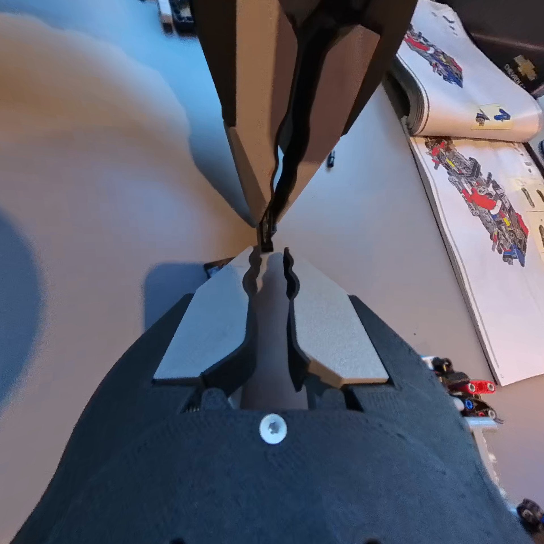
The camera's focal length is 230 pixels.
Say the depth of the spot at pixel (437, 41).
11.7 in
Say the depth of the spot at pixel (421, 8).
12.9 in
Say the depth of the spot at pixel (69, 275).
5.1 in
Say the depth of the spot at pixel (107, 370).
4.8 in
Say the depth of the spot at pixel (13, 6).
6.6 in
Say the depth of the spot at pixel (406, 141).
9.6 in
